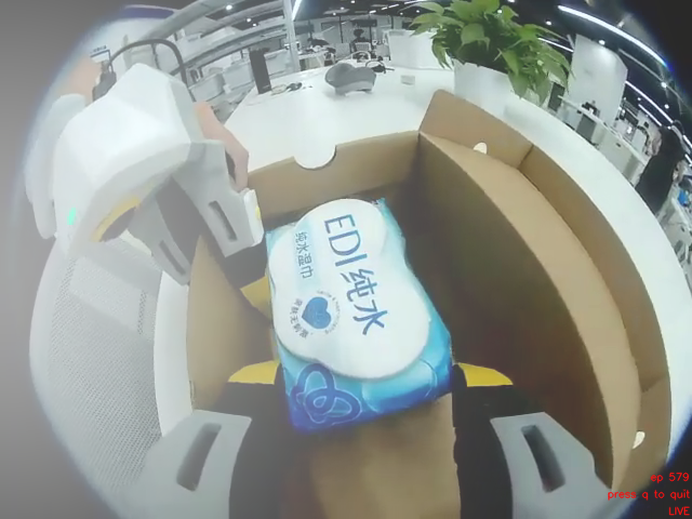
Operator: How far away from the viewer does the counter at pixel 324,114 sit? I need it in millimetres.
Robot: 399 millimetres
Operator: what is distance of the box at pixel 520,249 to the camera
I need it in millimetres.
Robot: 86 millimetres
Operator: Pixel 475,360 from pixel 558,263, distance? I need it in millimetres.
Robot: 84 millimetres
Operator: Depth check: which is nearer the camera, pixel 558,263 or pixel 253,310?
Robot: pixel 558,263
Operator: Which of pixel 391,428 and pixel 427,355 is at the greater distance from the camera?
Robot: pixel 391,428
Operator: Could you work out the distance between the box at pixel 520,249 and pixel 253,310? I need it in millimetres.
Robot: 162 millimetres
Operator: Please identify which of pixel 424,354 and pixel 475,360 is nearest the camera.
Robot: pixel 424,354
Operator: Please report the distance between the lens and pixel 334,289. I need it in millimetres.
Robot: 107 millimetres
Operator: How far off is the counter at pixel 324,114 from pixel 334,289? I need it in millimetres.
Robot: 444 millimetres
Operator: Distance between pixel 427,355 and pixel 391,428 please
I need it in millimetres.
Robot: 68 millimetres
